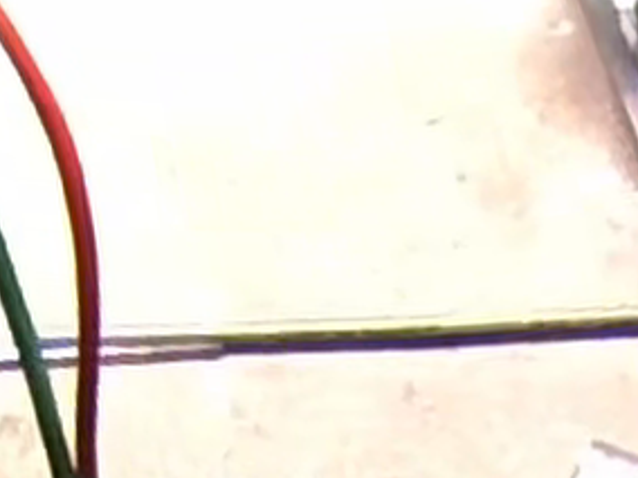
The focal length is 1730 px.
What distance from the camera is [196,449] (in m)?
1.446

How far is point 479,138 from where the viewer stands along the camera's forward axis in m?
1.674

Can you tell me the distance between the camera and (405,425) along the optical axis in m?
1.496

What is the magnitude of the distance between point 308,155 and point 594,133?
0.287 metres

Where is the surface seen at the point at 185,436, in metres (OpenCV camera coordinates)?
(-0.113, 0.167, 1.447)

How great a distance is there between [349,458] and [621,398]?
0.247 metres

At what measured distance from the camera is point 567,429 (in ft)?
4.870

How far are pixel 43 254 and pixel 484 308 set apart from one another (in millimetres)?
399

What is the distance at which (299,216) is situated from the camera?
1595 millimetres

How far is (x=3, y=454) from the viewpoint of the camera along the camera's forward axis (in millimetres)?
1455

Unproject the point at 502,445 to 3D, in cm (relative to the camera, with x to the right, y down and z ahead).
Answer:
(15.8, 17.9, 148.4)

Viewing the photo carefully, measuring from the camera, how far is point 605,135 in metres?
1.694

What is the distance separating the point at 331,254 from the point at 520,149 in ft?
0.751

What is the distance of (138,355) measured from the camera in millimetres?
1493

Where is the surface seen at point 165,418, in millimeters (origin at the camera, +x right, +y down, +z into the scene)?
(-130, 152, 1456)

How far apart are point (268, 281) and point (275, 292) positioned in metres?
0.012

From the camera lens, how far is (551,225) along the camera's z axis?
1617 millimetres
